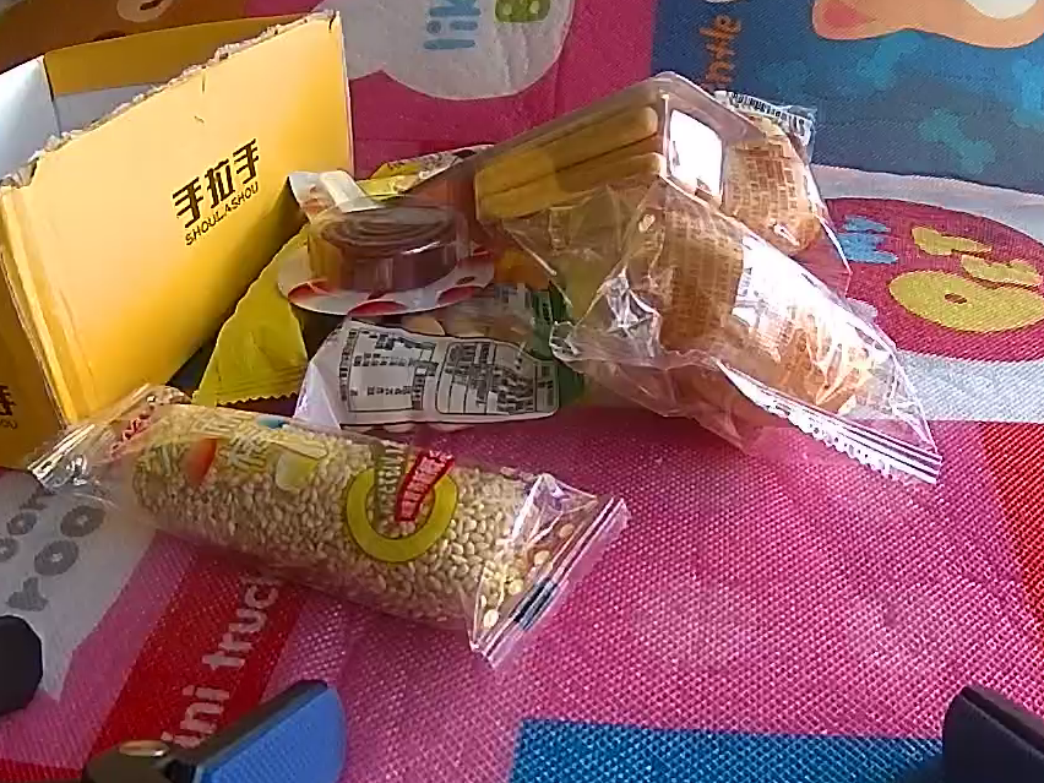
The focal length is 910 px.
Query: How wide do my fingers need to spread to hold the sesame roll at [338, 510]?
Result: 32 mm
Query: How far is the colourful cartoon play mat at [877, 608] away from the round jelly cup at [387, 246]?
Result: 150 mm
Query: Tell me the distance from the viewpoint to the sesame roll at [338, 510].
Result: 167 mm
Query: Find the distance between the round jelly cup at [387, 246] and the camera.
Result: 225 mm
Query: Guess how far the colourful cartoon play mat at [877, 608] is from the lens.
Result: 177 mm
